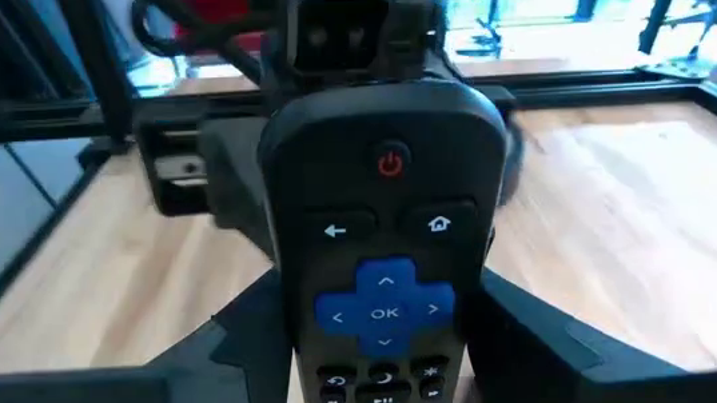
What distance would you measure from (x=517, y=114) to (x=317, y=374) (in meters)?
0.53

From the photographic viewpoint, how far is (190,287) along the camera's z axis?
0.33m

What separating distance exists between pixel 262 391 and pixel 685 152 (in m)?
0.55

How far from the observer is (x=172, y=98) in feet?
1.92

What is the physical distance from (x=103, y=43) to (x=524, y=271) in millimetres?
490

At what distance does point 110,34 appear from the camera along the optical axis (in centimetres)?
47.7

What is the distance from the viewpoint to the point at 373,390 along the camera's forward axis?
9.9 centimetres

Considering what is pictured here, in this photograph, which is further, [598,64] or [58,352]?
[598,64]

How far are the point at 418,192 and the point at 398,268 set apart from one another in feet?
0.05

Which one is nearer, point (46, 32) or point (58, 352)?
point (58, 352)

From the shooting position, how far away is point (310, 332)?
0.09 meters

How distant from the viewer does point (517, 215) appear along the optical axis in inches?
15.45

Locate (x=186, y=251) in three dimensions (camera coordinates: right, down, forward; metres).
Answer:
(-0.146, 0.042, 0.363)

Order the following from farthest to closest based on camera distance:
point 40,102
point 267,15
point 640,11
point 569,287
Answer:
point 640,11
point 40,102
point 569,287
point 267,15

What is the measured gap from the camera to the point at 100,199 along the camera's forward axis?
16.95 inches

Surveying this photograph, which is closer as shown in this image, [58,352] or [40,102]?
[58,352]

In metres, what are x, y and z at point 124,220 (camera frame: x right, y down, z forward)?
(-0.219, 0.018, 0.401)

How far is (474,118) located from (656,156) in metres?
0.50

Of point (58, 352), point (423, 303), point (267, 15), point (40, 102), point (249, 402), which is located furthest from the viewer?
point (40, 102)

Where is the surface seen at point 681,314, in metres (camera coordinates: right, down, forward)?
(0.222, 0.078, 0.300)

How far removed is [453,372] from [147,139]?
154mm

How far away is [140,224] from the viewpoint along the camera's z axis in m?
0.39

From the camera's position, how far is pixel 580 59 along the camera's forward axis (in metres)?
0.67
